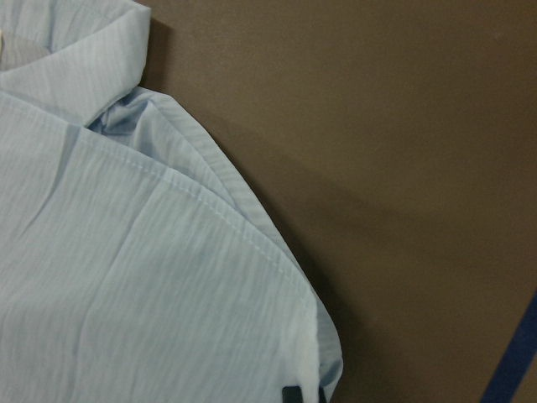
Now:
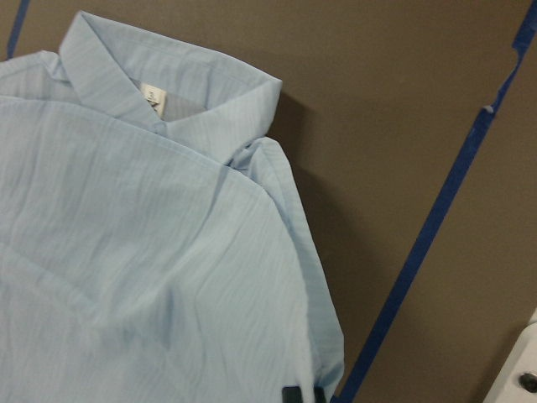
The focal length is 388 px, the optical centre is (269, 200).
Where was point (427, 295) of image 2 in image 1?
out of view
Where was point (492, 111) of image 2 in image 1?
out of view
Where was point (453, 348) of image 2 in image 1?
out of view
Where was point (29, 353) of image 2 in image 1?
out of view
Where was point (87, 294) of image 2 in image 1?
out of view
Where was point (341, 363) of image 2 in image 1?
moved
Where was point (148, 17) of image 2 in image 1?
out of view
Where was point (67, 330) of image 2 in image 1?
out of view
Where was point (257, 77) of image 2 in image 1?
moved
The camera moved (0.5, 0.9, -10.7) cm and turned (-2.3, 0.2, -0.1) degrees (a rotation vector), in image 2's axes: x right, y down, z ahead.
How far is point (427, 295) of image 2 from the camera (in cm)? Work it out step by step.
Same point in image 1: out of view, so can't triangulate
Estimated depth ≈ 25.9 cm
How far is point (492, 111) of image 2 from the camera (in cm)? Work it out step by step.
Same point in image 1: out of view, so can't triangulate
Estimated depth ≈ 24.7 cm
